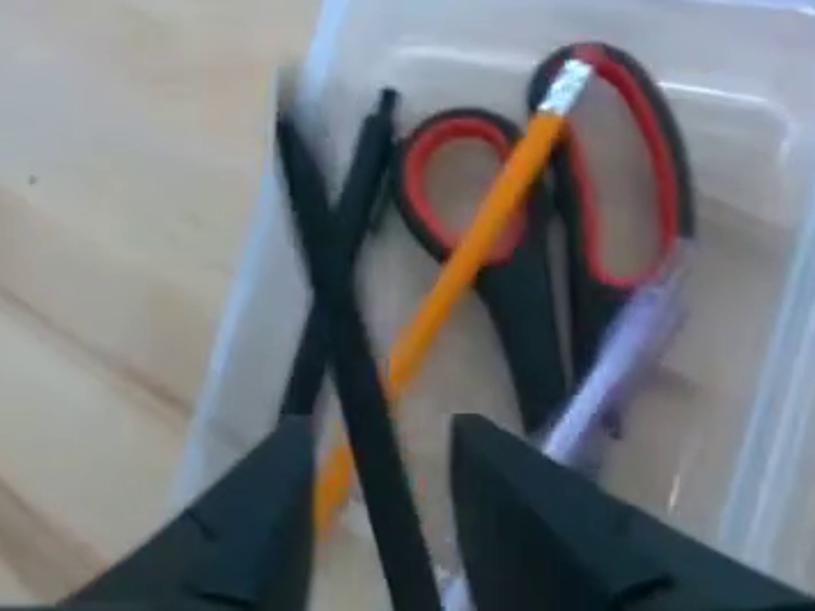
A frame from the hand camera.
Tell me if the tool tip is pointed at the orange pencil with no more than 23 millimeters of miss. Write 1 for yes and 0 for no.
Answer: 0
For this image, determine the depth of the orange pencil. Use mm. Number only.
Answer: 196
